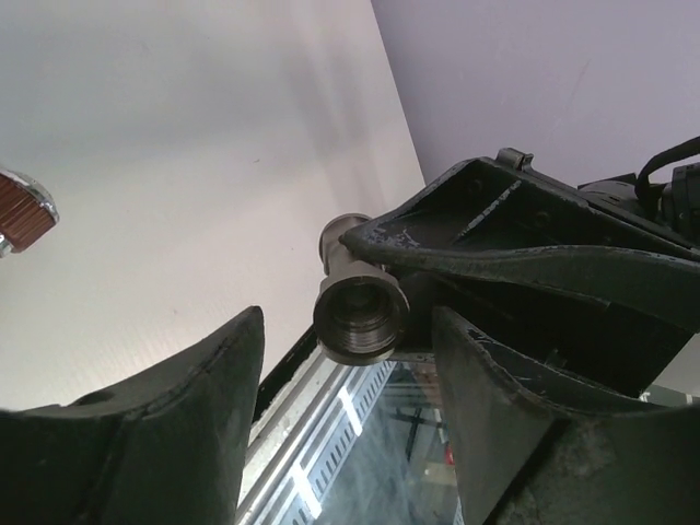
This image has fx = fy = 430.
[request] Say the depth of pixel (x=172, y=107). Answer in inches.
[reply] about 13.2 in
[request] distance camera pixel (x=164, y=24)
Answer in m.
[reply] about 0.340 m
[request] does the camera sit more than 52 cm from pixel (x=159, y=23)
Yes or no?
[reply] no
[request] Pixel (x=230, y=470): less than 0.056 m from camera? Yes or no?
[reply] no
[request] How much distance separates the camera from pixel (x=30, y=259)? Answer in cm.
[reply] about 23.8 cm
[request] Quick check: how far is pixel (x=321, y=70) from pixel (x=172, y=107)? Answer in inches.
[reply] about 10.4 in
